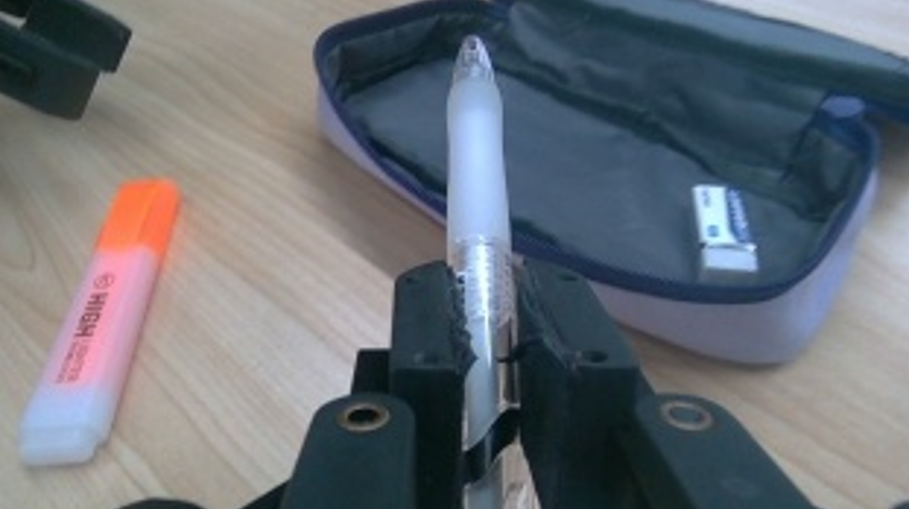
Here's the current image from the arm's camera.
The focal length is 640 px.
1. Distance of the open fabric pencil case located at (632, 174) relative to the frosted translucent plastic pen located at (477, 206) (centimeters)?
approx. 17.9 cm
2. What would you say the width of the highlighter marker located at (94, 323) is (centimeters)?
approx. 2.4 cm
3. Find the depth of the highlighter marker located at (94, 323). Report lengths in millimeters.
approx. 211 mm
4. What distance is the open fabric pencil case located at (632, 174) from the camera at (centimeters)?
approx. 26.0 cm
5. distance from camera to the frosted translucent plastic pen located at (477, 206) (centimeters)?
approx. 10.0 cm
